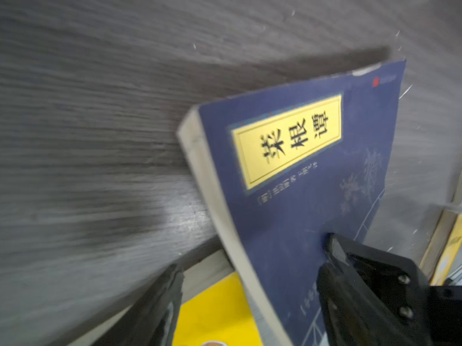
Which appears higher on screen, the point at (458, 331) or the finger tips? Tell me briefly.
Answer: In the photo, the finger tips appear higher than the point at (458, 331).
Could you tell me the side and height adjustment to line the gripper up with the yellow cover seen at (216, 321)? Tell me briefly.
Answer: 2.1 cm left and 5.8 cm down to line up with the yellow cover seen at (216, 321).
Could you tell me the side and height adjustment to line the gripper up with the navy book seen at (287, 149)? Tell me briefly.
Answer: 2.4 cm right and 4.5 cm up to line up with the navy book seen at (287, 149).
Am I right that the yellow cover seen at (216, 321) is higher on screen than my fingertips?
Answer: No.
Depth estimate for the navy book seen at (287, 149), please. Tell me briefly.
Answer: About 11.4 cm from the camera.
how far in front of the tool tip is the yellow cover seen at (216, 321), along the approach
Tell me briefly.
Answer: Roughly 1.1 cm ahead of the tips.
